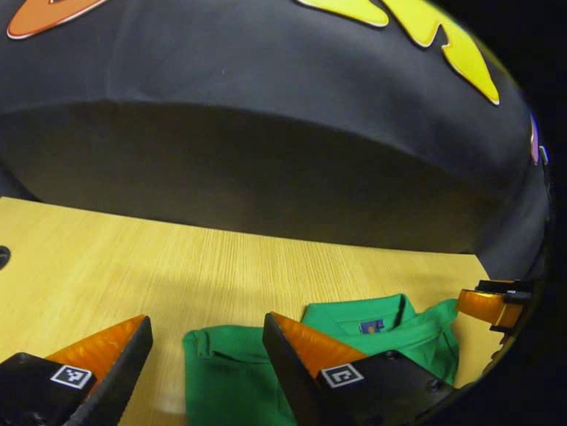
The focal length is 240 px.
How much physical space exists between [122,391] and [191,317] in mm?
153

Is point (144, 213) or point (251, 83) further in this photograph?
point (144, 213)

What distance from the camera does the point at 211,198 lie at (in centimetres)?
25.8

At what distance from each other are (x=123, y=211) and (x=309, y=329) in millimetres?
276

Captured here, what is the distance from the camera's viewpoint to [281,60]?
0.560ft

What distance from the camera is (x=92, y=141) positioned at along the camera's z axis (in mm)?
178

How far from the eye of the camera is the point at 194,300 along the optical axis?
0.224m

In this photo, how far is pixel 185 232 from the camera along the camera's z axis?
0.310 m

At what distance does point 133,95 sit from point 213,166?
0.385ft

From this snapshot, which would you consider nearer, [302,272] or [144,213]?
[144,213]

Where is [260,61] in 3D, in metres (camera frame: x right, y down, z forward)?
(-0.007, -0.153, 0.169)

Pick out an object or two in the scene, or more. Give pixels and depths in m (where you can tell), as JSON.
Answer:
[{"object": "wooden table", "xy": [158, 270], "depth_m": 0.239}, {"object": "collar", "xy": [370, 321], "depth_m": 0.253}, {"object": "green polo shirt", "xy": [231, 402]}]

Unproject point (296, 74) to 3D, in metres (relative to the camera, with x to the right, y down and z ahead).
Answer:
(0.023, -0.141, 0.180)

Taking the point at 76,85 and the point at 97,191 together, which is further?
the point at 97,191

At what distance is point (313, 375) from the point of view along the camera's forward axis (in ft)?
0.254

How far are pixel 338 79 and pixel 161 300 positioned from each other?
0.311 meters

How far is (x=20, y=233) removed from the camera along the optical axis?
178 mm

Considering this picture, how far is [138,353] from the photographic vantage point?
0.289 feet
